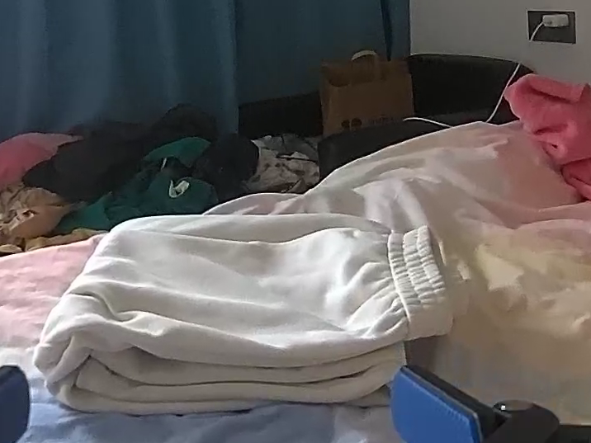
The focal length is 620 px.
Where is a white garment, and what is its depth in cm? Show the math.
Location: (194, 313)
Endpoints: (47, 320), (450, 303)
Size in pixels = √((450 - 47)² + (320 - 303)²) = 403 px
Real size ≈ 33.1 cm
Distance = focal length × real size / size in pixels = 620 × 33.1 / 403 = 50.9 cm
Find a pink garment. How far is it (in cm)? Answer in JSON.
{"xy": [2, 167], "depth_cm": 161.3}
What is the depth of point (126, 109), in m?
1.884
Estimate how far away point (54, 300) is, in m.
0.658
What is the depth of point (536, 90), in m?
0.822
